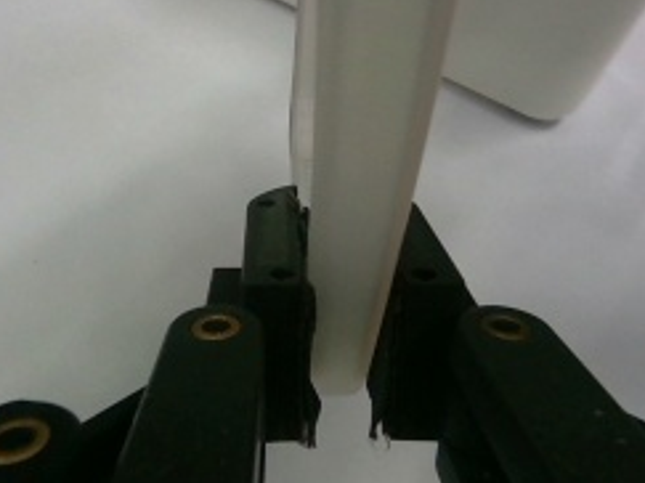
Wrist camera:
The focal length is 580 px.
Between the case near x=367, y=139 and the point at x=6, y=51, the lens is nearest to the case near x=367, y=139.
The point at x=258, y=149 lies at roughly 25.8 centimeters from the camera.
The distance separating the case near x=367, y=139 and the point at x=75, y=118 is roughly 23.2 centimeters.
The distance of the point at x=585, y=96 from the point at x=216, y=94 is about 17.7 centimeters.
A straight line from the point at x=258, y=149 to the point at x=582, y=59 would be 14.7 centimeters long.
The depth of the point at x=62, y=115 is 25.7 centimeters.
